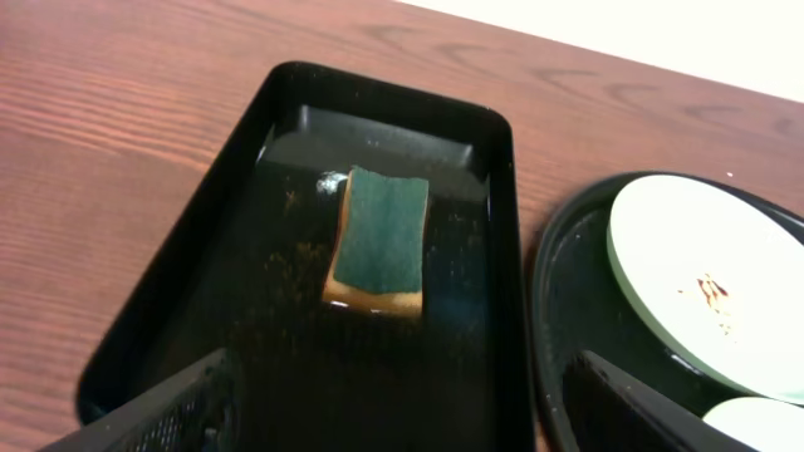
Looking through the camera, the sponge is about 22 centimetres away.
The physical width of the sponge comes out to 5 centimetres.
